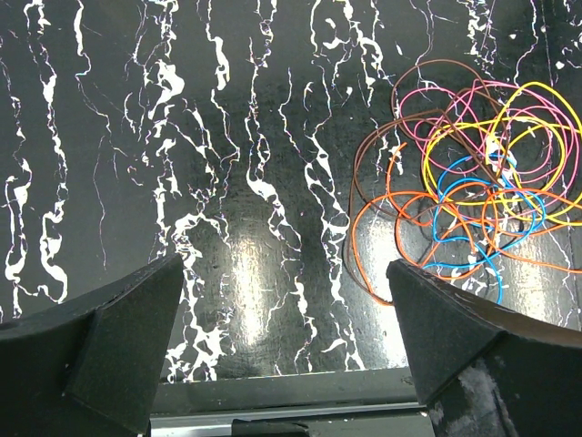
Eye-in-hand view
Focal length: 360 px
- Between point (x=58, y=335) and point (x=45, y=167), how far is it in cm? Digits only.
= 35.3
- Less than 75cm between the lens and point (x=326, y=65)? (Y/N)
= Y
- What's the z-distance of point (x=135, y=351) from the camera in cm? Digits only.
= 10.4
- How far away from the viewer does point (x=494, y=239) sit in cm? Digits only.
= 31.2
- what is distance between point (x=255, y=292) and point (x=494, y=239)
(in cm) Digits only.
= 22.0
- Find which of point (x=58, y=335) and point (x=45, y=167) lies farther from the camera.
= point (x=45, y=167)
- Camera distance of point (x=255, y=292) in cm? Digits only.
= 33.1
